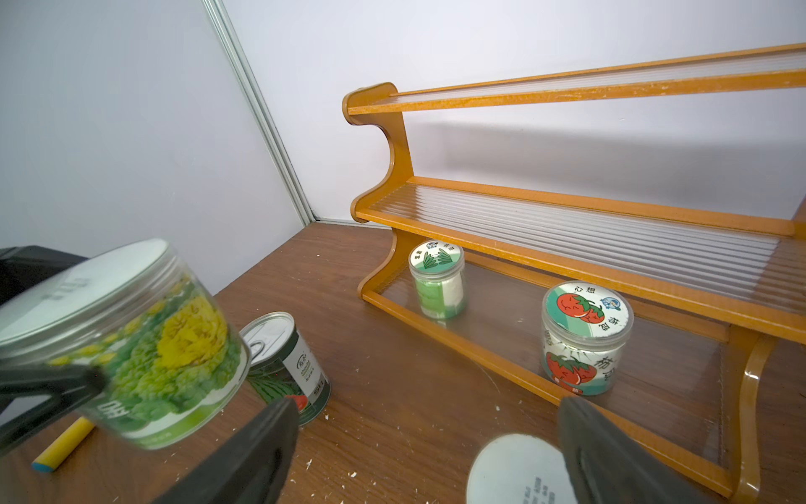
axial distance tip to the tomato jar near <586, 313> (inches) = 6.8
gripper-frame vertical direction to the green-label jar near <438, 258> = down
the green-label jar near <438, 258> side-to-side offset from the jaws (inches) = right: 1.3
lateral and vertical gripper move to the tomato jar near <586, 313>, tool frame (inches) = right: 6.9, down: 3.7
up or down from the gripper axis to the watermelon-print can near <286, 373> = down
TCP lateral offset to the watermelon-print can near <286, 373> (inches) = left: 5.8
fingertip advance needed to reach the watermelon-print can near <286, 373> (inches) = 6.6
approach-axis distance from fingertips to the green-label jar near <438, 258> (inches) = 12.0
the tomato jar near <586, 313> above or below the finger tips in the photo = above
